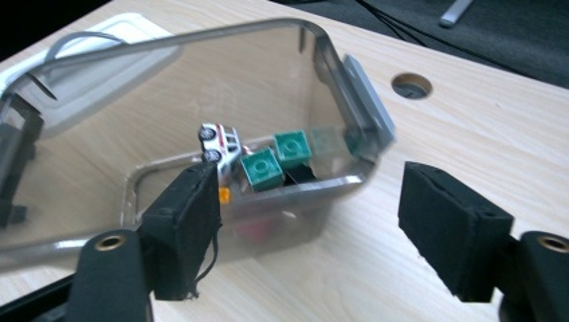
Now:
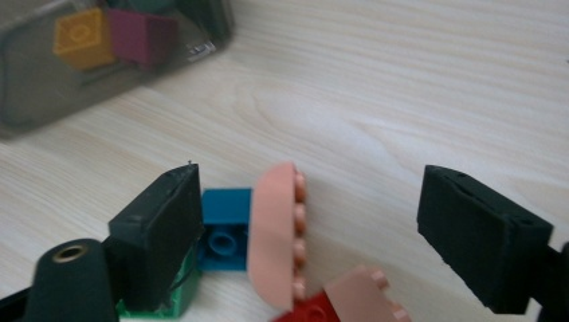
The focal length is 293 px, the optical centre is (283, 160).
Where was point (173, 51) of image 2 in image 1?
[276, 229]
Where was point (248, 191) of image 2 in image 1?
out of view
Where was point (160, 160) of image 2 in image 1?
out of view
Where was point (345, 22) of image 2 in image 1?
hidden
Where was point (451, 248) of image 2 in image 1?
on the gripper
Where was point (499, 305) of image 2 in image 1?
on the gripper
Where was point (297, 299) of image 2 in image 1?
out of view
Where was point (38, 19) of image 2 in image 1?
[168, 167]
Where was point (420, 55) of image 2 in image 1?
hidden
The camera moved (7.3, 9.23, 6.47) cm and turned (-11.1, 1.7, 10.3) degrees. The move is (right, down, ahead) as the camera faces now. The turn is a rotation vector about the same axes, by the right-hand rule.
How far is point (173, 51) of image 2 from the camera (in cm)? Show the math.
Match in image 1: (276, 229)
Lens distortion: small
With the camera's turn undone = (276, 229) rotated by (11.1, -1.7, -10.3) degrees = (275, 172)
Disparity in y = 172 - 51 = 121 px
Pixels from centre = 172 - 160 = 12 px
Depth = (focal length × move down - pixels from centre × move ahead) / disparity = (293 × 9.23 - 12 × 6.47) / 121 = (2704.39 - 77.64) / 121 = 2626.75 / 121 = 21.7 cm
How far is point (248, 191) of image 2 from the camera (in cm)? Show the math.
Match in image 1: out of view, so can't triangulate
Estimated depth ≈ 15.4 cm
